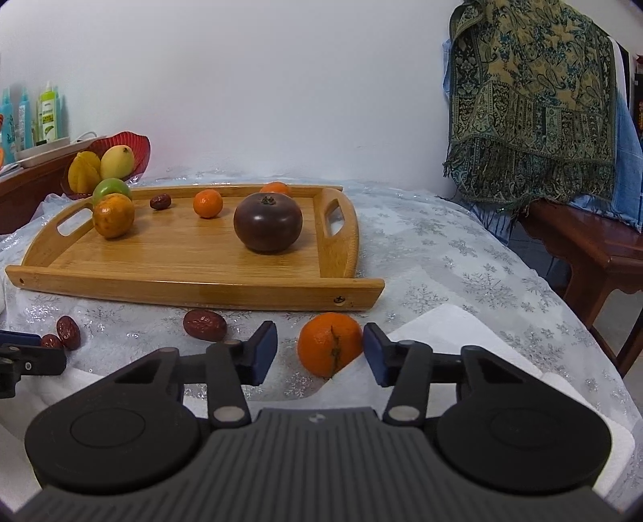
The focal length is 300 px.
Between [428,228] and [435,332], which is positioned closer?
[435,332]

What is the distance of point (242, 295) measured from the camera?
0.669 feet

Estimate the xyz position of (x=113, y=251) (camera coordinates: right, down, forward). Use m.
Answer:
(-0.217, -0.005, 0.262)

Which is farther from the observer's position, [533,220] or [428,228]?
[533,220]

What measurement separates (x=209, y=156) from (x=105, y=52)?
0.492 meters

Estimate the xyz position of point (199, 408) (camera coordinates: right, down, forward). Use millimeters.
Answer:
(-61, 77, 129)

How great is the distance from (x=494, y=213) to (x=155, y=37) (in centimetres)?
95.4

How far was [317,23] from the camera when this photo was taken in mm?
543

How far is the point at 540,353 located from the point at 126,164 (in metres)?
0.656

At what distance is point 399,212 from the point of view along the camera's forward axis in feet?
1.442

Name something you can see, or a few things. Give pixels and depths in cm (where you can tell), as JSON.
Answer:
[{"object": "wooden bench", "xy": [582, 249]}, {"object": "tangerine", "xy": [330, 345], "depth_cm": 13.7}]

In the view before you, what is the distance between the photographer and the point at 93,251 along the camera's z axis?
25.9 cm

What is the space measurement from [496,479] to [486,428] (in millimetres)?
15

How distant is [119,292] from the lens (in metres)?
0.199

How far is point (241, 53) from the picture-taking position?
0.578m

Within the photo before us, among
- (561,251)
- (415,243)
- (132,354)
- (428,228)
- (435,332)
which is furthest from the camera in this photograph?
(561,251)

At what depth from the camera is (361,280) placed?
20.8 cm

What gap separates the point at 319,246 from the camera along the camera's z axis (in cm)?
28.9
